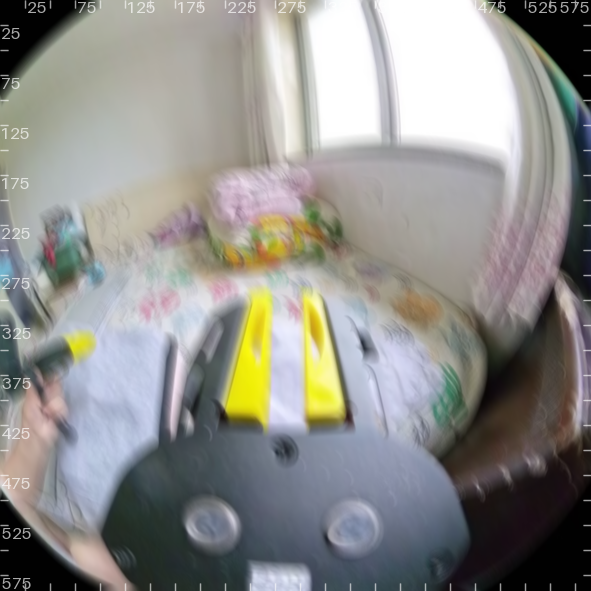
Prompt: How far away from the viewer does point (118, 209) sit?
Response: 1.50 m

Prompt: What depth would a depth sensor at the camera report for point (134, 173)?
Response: 1.45 m

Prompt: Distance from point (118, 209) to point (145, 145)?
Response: 0.76 m

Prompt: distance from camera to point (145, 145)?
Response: 1.37 m

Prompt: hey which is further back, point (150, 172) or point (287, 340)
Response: Point (150, 172)

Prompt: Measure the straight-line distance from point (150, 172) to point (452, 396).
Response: 2.72 m

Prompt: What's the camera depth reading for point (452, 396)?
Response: 0.31 m

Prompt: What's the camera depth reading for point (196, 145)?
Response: 1.62 m

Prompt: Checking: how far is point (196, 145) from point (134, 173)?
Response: 0.76 m

